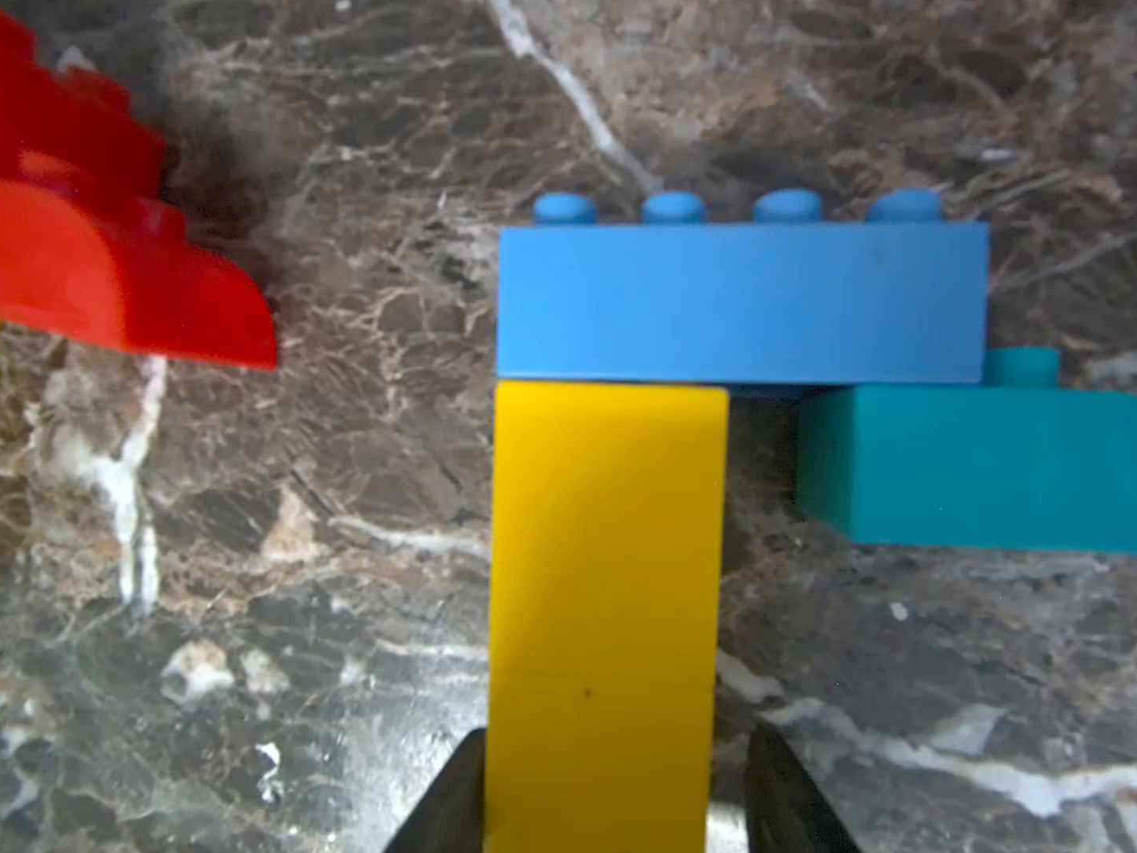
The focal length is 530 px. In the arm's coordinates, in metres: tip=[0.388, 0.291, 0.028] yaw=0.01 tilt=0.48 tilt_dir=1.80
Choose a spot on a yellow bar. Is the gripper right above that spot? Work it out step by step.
Yellow bar: at (611, 456)
Spot straight below the gripper: (620, 751)
Gap right in the picture ≈ 0.000 m
Gap up in the picture ≈ 0.049 m
Picture right, in the arm's axes = (cos(yaw), sin(yaw)) = (cos(0.01), sin(0.01)) = (1.000, 0.010)
Picture up, in the arm's axes = (-sin(yaw), cos(yaw)) = (-0.010, 1.000)
Move = gap right * picture right + gap up * picture up = 0.000 * (1.000, 0.010) + 0.049 * (-0.010, 1.000) = (0.000, 0.049) m
Goal = tip + move = (0.388, 0.291) + (0.000, 0.049) = (0.388, 0.340) m
Length of the move = sqrt(0.000^2 + 0.049^2) = 0.049 m
Lined up (within 0.02 m)? 0.049 >= 0.02, so no
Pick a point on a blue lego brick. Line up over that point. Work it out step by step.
Blue lego brick: at (785, 297)
Spot straight below the gripper: (620, 751)
Gap right in the picture ≈ 0.024 m
Gap up in the picture ≈ 0.069 m
Picture right, in the arm's axes = (cos(yaw), sin(yaw)) = (cos(0.01), sin(0.01)) = (1.000, 0.010)
Picture up, in the arm's axes = (-sin(yaw), cos(yaw)) = (-0.010, 1.000)
Move = gap right * picture right + gap up * picture up = 0.024 * (1.000, 0.010) + 0.069 * (-0.010, 1.000) = (0.023, 0.069) m
Goal = tip + move = (0.388, 0.291) + (0.023, 0.069) = (0.411, 0.360) m
Length of the move = sqrt(0.023^2 + 0.069^2) = 0.073 m
Already lined up (within 0.02 m)? 0.073 >= 0.02, so no
